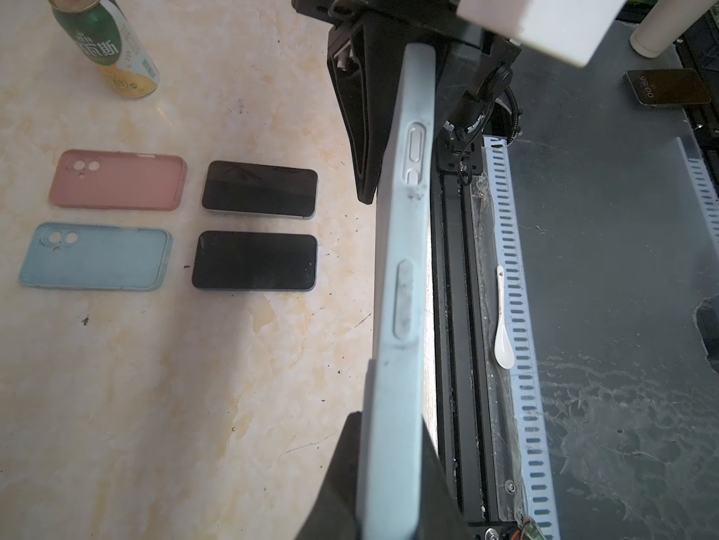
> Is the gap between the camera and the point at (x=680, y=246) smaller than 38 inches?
yep
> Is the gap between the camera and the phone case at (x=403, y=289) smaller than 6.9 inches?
yep
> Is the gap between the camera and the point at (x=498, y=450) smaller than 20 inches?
yep
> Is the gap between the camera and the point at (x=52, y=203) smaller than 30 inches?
yep
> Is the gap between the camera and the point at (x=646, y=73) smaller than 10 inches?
nope
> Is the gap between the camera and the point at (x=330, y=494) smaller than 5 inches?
yep
